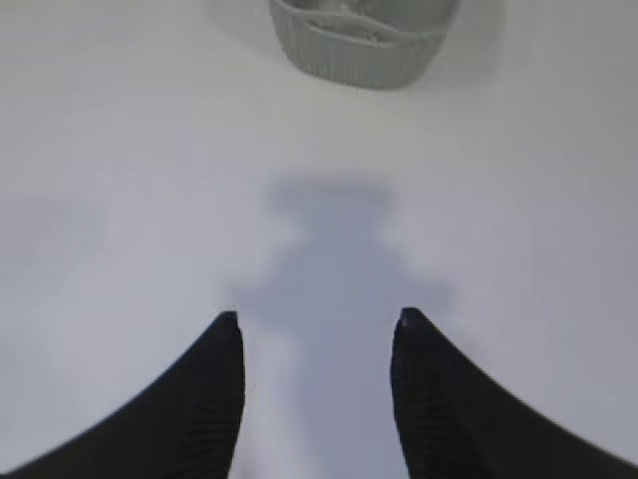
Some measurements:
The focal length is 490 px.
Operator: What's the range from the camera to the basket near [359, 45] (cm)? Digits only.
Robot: 37.2
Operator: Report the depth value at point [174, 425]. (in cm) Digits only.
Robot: 7.2
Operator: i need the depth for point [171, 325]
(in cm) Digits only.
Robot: 37.0
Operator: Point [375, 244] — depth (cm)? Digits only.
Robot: 39.3
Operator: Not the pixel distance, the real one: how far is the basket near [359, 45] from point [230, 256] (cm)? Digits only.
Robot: 19.1
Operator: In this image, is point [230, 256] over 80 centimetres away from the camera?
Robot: no
